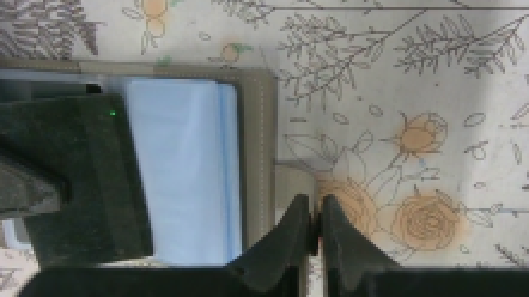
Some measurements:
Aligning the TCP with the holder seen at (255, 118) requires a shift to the left.
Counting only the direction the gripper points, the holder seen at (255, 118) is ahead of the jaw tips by 1.5 in.
